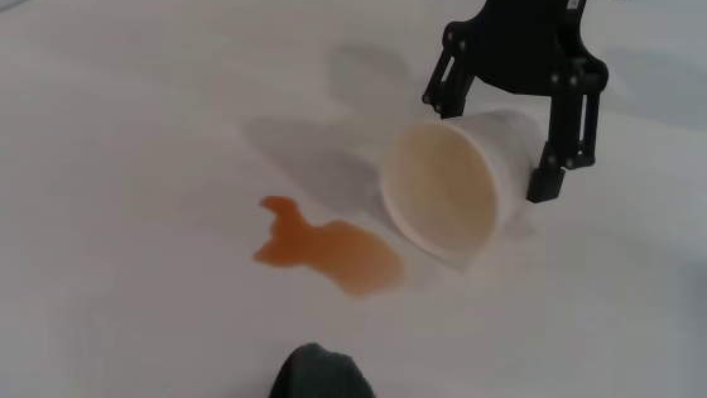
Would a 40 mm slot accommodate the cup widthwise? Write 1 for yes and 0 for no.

0

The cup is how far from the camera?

roughly 408 mm

